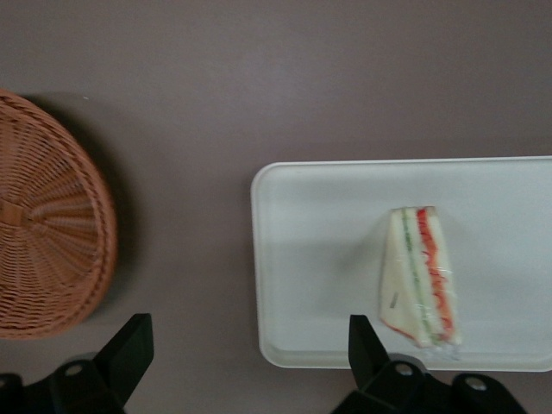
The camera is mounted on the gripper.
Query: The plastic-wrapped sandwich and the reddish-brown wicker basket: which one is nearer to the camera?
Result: plastic-wrapped sandwich
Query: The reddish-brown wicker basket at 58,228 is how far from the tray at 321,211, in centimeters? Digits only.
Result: 31.5
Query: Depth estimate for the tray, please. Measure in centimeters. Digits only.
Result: 38.5
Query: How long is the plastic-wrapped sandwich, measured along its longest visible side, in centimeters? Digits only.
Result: 14.5
